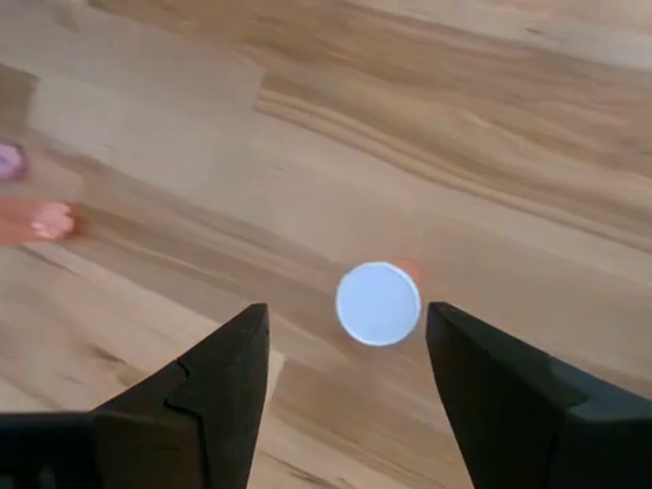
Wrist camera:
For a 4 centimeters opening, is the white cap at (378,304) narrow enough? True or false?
True

